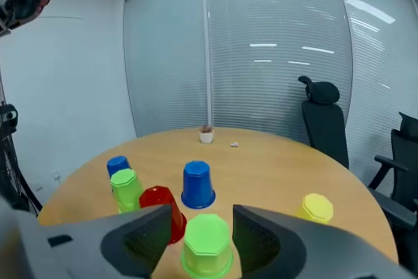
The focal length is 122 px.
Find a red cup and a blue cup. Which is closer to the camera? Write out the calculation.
Red cup: pixel (158, 195), depth ≈ 15.6 cm
Blue cup: pixel (198, 184), depth ≈ 20.9 cm
Comparison: 15.6 < 20.9
Closer: red cup
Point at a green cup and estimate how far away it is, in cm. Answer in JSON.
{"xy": [206, 246], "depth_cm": 9.2}
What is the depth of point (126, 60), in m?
1.213
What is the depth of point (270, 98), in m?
0.778
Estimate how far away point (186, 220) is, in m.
0.200
